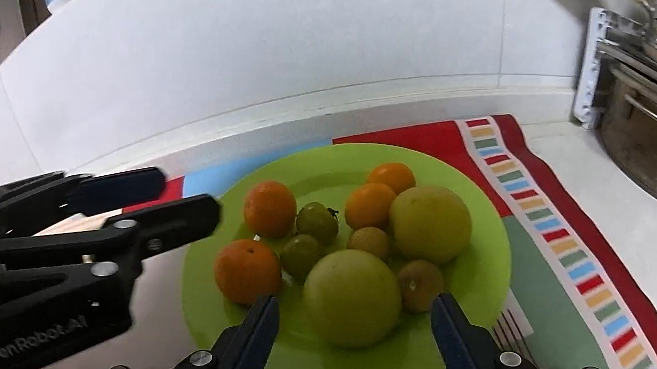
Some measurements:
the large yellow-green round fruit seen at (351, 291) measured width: 46 mm.
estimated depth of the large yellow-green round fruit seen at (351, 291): 138 mm.
